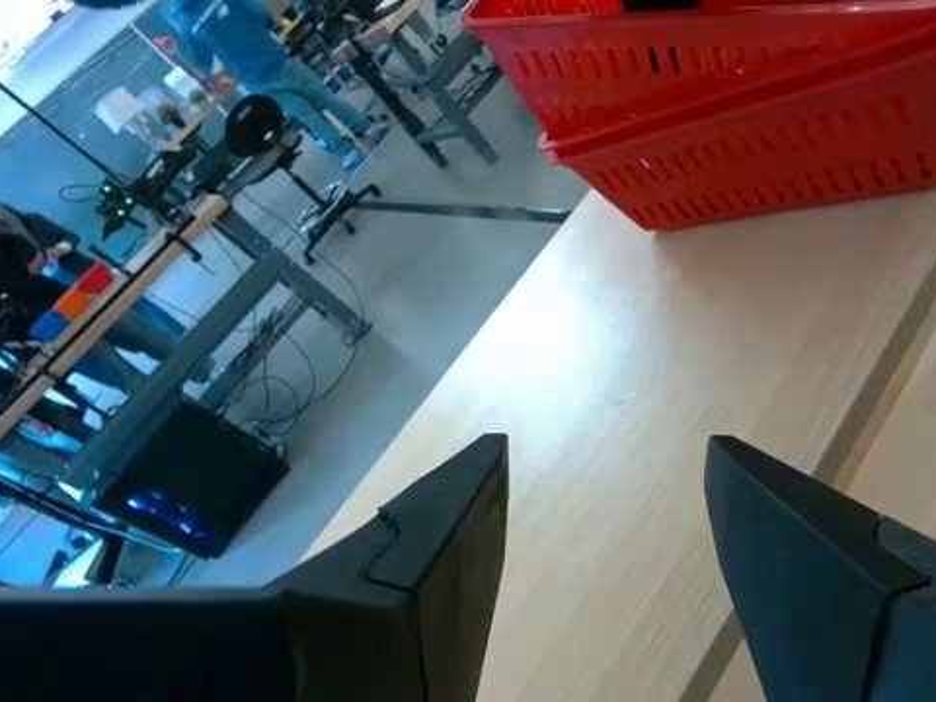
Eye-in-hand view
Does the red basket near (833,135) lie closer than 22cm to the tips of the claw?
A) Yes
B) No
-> A
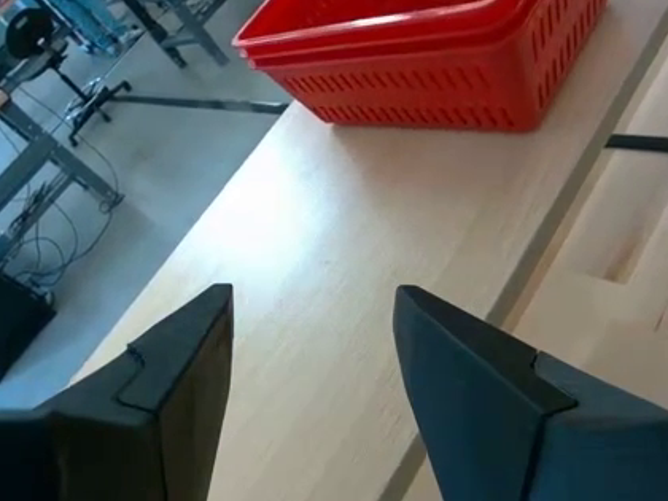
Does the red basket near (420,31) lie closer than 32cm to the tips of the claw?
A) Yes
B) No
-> A
